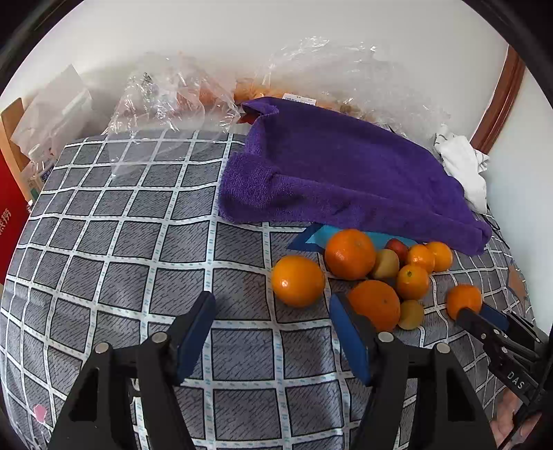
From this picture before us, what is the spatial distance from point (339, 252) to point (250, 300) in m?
0.069

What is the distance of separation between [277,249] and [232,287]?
4.8 centimetres

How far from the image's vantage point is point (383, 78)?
0.305m

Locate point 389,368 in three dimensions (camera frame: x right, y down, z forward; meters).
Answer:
(0.037, 0.041, 0.052)

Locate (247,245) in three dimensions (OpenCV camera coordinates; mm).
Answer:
(-19, 4, 157)

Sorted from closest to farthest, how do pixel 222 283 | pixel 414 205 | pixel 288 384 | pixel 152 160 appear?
pixel 288 384 → pixel 222 283 → pixel 152 160 → pixel 414 205

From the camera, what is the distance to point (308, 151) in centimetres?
24.3

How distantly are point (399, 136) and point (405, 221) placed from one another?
23.0cm

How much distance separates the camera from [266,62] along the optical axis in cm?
28.3

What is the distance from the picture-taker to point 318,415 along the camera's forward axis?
0.093 metres

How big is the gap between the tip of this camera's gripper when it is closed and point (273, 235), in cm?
5.4

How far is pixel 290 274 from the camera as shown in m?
0.124

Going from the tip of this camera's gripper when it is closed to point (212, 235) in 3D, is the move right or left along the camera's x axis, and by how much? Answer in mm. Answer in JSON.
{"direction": "left", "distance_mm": 44}

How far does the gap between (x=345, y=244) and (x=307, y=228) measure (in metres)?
0.041

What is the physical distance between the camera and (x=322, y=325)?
130 millimetres

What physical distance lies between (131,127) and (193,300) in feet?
0.760

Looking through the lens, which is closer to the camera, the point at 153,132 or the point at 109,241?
the point at 109,241

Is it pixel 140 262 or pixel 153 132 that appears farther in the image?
pixel 153 132

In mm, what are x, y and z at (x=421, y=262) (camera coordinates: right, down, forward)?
(133, 20, 156)

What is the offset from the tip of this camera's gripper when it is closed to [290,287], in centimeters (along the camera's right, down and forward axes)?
(1.0, -0.7, -0.8)

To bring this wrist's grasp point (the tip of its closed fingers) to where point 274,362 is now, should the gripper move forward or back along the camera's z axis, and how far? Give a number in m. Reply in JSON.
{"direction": "back", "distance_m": 0.019}

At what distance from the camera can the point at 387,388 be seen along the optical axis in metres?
0.043

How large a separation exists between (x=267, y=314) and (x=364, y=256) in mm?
79

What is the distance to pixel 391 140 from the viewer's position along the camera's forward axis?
0.304 metres

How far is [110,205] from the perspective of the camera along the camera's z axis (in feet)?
0.502

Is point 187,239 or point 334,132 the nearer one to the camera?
point 187,239

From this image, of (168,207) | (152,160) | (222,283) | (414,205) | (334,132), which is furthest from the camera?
(334,132)
